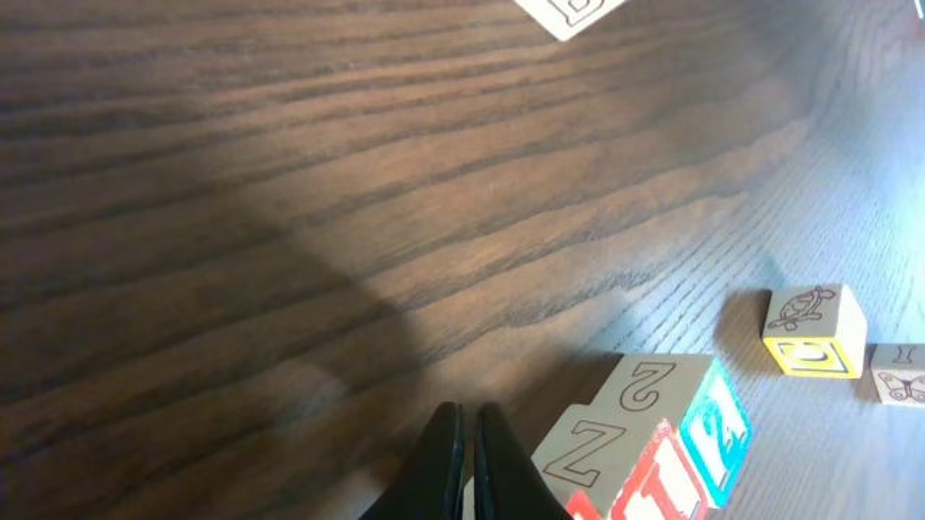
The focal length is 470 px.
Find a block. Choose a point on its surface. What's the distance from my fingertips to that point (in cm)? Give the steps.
Where the fingertips would meet: at (461, 426), depth ≈ 9.5 cm
Block: at (814, 334), depth ≈ 19.7 cm
Forward = object depth - fingertip depth = 19.7 - 9.5 = 10.2 cm
Right of the fingertips ≈ 14.9 cm
Down from the fingertips ≈ -0.2 cm
Straight-line distance = √(forward² + right² + down²) = √(10.2² + 14.9² + (-0.2)²) = 18.1 cm
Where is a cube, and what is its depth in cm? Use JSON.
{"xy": [659, 387], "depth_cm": 13.0}
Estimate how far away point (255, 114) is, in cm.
9.7
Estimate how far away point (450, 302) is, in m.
0.12
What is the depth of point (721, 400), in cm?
12.9
